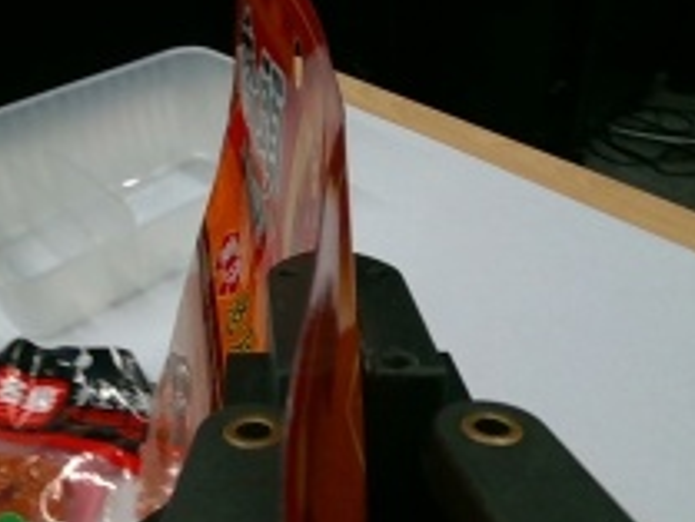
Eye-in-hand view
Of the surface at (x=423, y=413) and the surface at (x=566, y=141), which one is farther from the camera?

the surface at (x=566, y=141)

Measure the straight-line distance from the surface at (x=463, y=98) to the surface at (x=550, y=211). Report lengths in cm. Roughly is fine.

144 cm

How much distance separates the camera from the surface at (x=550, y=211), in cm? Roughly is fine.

53 cm

